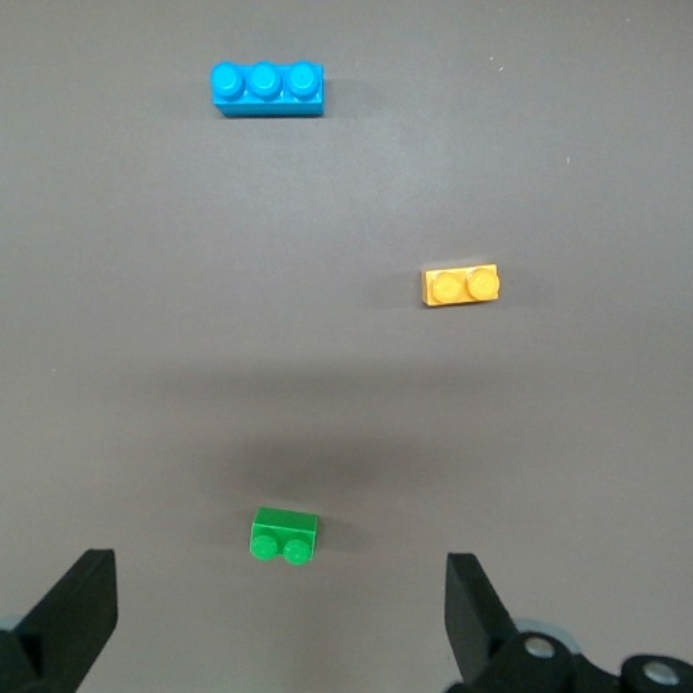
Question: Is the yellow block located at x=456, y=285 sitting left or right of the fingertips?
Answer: right

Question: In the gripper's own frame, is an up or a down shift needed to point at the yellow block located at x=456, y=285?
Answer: up

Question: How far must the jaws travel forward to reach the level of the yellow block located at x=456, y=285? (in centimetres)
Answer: 33.0cm

